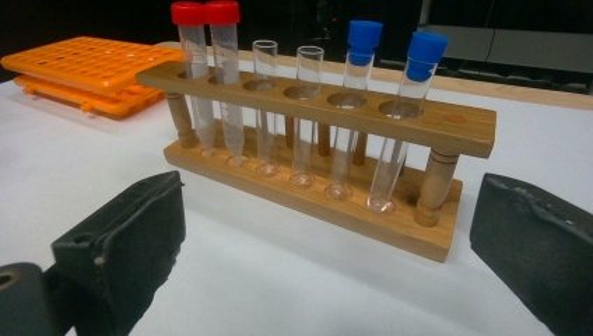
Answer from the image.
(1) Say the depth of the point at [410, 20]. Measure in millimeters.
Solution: 1944mm
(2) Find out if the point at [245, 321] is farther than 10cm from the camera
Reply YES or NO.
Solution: YES
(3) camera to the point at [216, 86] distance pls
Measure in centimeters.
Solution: 20.2cm
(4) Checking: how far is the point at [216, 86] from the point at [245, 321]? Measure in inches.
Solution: 5.7in
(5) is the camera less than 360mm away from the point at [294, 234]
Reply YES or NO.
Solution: YES
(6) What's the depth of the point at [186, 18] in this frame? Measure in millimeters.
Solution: 191mm
